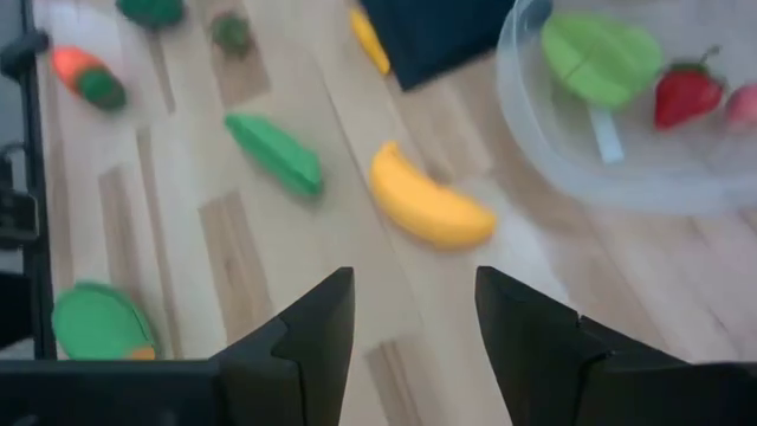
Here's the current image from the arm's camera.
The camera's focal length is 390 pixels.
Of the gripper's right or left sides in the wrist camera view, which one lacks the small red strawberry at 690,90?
left
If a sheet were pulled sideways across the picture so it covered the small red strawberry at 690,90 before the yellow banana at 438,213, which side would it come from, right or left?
right
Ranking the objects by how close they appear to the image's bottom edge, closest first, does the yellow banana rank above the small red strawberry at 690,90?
yes
